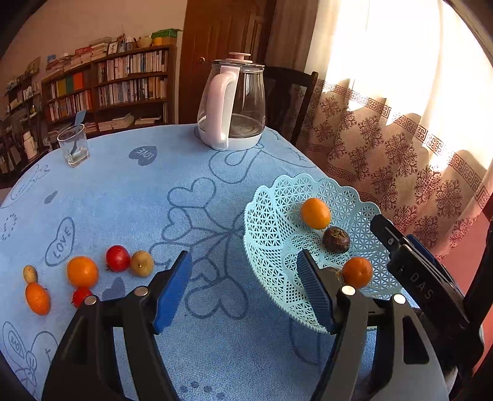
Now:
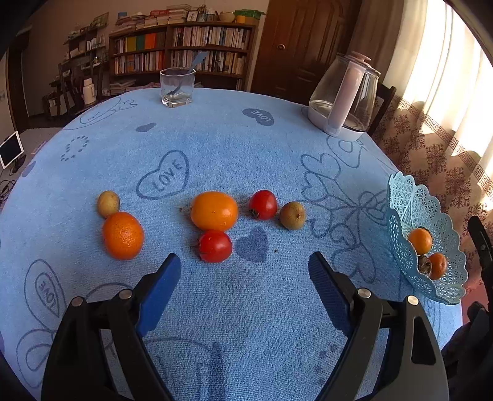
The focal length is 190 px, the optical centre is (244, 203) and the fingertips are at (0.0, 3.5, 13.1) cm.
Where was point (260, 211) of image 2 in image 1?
[112, 266]
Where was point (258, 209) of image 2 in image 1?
[110, 264]
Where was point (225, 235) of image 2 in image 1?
[85, 292]
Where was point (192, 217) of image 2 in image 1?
[70, 278]
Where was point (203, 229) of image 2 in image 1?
[76, 287]
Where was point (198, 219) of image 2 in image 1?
[72, 280]
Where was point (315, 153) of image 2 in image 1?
[187, 181]
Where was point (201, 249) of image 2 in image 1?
[74, 303]
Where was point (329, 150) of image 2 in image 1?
[208, 171]
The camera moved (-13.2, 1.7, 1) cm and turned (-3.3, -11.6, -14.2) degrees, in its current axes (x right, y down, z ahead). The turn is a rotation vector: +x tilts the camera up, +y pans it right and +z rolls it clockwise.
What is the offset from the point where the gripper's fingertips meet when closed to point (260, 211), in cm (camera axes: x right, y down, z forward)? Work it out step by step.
Same point in image 1: (112, 266)
Lens distortion: too large to triangulate
Depth ≈ 17.6 cm
Right of the camera = (x − centre x) × depth ÷ focal length = (260 − 244) × 17.6 ÷ 190 = 1.5 cm
Down from the camera = (y − centre y) × depth ÷ focal length = (211 − 203) × 17.6 ÷ 190 = 0.7 cm
Offset = (right, down, depth) − fingertips = (1.5, 0.7, 17.6) − (0.0, 3.5, 13.1) = (1.5, -2.8, 4.5) cm
Between the fingers? no
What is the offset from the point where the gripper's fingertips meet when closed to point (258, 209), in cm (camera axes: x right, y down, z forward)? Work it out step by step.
Same point in image 1: (110, 264)
Lens distortion: too large to triangulate
Depth ≈ 17.6 cm
Right of the camera = (x − centre x) × depth ÷ focal length = (258 − 244) × 17.6 ÷ 190 = 1.3 cm
Down from the camera = (y − centre y) × depth ÷ focal length = (209 − 203) × 17.6 ÷ 190 = 0.6 cm
Offset = (right, down, depth) − fingertips = (1.3, 0.6, 17.6) − (0.0, 3.5, 13.1) = (1.3, -2.9, 4.5) cm
Between the fingers? no
